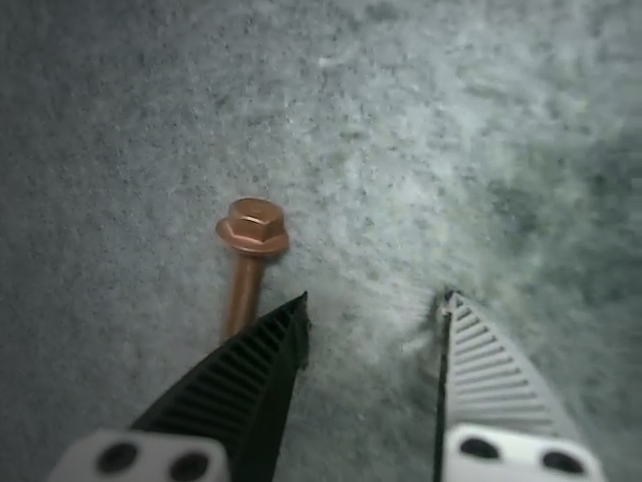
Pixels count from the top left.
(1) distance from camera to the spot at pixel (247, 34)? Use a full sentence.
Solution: The spot at pixel (247, 34) lies at roughly 3.8 inches from the camera.
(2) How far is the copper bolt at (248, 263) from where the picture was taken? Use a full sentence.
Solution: As far as I can tell, the copper bolt at (248, 263) is 4.4 inches from the camera.
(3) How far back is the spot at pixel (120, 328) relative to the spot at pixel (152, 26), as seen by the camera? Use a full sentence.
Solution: The extra depth of the spot at pixel (120, 328) over the spot at pixel (152, 26) is 1.3 inches.
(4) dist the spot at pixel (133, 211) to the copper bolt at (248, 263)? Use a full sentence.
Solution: The direct distance between the spot at pixel (133, 211) and the copper bolt at (248, 263) works out to 1.3 inches.
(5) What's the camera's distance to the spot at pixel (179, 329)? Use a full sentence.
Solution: Looking through the camera, the spot at pixel (179, 329) is about 5.0 inches away.
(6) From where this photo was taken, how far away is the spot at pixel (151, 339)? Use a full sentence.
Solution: The estimated depth of the spot at pixel (151, 339) from the camera is 5.1 inches.
